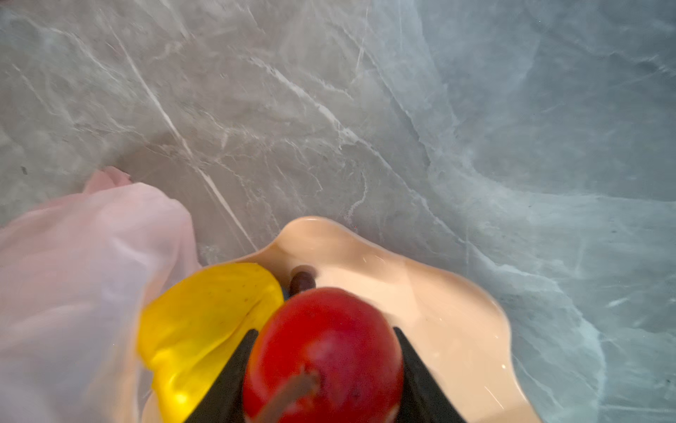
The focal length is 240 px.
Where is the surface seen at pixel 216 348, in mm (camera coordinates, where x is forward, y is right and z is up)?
(104, -50, -58)

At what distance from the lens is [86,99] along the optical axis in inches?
11.45

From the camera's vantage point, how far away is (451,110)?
7.26 inches

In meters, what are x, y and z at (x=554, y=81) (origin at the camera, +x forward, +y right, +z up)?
(0.168, 0.159, 0.082)

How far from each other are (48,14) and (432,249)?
1.781ft

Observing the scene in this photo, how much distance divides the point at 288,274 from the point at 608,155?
0.759 ft

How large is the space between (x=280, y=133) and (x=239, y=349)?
0.183 metres

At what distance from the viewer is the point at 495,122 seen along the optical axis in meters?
0.176

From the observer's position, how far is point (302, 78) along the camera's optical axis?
0.217 m

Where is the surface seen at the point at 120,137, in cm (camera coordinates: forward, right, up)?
(27.4, -24.2, 7.3)

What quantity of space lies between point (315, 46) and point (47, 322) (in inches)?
9.29

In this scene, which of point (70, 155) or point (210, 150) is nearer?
point (210, 150)

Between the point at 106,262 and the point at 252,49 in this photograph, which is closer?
the point at 106,262

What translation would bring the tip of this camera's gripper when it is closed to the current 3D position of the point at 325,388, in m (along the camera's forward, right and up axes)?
(-0.038, 0.000, 0.009)

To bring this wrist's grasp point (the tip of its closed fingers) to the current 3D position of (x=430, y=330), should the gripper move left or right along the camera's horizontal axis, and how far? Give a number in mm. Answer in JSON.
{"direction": "right", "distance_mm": 69}

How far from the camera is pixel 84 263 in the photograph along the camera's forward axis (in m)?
0.105

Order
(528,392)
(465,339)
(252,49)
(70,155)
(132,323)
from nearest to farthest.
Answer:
(132,323), (465,339), (528,392), (252,49), (70,155)

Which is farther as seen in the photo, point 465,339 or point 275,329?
point 465,339

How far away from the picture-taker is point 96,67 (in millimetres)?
288

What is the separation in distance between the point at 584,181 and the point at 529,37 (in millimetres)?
103

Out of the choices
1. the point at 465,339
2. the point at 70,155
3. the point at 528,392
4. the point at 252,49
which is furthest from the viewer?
the point at 70,155

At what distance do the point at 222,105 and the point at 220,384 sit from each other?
238 mm

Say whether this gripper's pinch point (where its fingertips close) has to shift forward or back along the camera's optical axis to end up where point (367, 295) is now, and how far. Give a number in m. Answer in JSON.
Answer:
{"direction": "forward", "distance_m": 0.079}

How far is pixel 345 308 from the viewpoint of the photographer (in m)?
0.070

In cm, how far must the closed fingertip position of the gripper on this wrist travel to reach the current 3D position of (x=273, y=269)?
8.5

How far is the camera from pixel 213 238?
0.779 ft

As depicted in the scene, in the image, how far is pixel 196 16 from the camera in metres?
0.251
